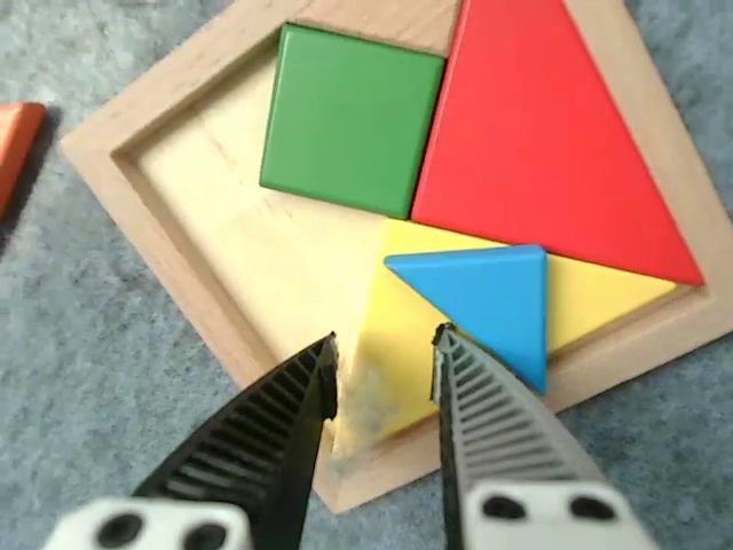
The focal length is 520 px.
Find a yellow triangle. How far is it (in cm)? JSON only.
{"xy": [596, 303], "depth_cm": 11.9}
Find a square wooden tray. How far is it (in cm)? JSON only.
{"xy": [127, 120], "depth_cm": 11.9}
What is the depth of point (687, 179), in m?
0.110
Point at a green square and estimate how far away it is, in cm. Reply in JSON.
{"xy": [349, 120], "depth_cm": 11.2}
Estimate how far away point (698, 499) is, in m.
0.140
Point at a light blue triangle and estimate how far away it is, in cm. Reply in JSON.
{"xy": [488, 298], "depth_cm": 11.5}
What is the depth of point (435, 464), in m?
0.137
